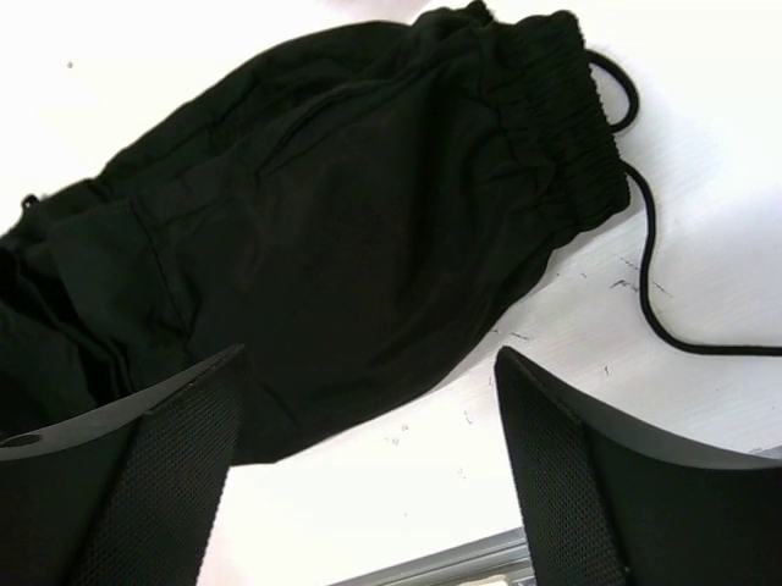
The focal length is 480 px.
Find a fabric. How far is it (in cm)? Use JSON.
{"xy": [340, 214], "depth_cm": 25.8}
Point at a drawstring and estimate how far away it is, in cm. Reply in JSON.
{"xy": [644, 188], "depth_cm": 25.3}
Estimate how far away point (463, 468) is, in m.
0.352
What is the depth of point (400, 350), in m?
0.292
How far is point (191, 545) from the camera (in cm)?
10.7
